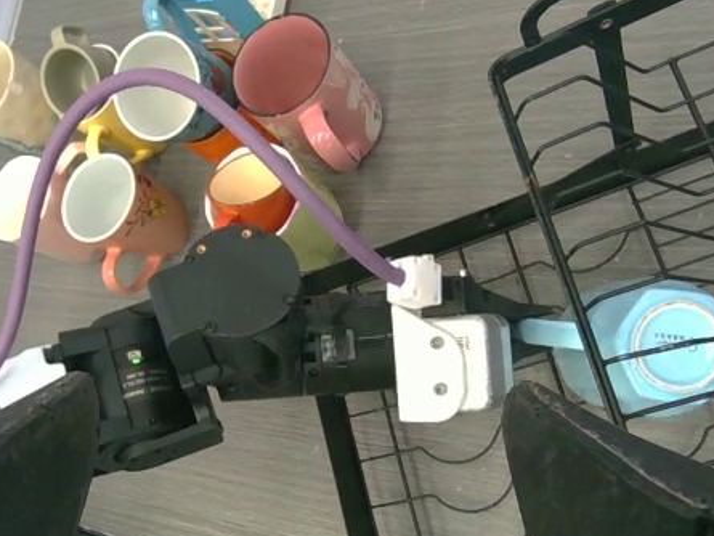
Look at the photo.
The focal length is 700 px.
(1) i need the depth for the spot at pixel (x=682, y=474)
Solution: 0.093 m or so.
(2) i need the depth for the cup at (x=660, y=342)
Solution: 0.362 m or so.
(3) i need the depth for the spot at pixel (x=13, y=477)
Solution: 0.102 m or so.
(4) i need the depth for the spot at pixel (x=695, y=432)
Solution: 0.451 m or so.
